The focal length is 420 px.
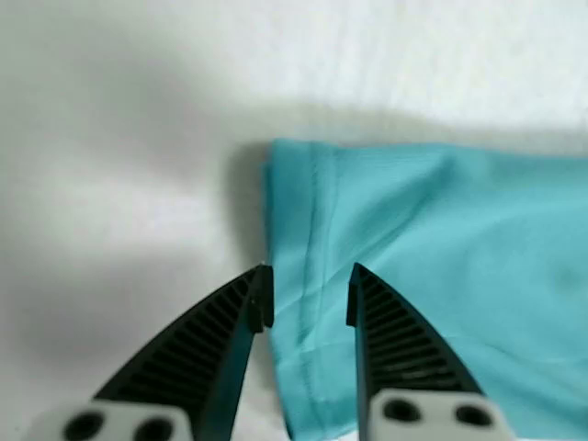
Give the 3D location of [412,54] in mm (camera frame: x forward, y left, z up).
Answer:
(127, -39, 48)

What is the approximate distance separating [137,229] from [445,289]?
4.71 inches

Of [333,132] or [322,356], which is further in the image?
[322,356]

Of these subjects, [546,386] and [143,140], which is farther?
[546,386]

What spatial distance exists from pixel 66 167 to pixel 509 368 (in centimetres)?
19.6

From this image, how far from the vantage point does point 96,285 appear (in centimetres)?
16.4

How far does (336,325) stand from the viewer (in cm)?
17.1

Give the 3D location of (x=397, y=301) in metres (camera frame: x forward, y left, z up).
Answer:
(0.110, -0.030, -0.023)

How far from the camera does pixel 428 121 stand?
0.136 meters

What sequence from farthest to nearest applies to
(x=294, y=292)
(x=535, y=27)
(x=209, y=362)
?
(x=294, y=292)
(x=535, y=27)
(x=209, y=362)

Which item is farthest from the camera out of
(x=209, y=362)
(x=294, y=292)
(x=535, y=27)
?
(x=294, y=292)

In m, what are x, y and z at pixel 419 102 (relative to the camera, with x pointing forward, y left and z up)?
(0.133, -0.043, 0.036)

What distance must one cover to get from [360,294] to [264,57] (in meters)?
0.074

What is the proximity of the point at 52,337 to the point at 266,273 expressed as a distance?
0.110 m

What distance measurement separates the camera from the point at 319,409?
196 mm

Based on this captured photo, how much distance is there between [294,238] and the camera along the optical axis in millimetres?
147

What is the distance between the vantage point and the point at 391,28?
0.402 feet

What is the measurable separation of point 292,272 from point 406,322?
5.8cm

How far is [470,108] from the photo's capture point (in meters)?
0.134

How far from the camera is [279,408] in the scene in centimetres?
20.3

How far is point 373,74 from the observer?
0.128 meters
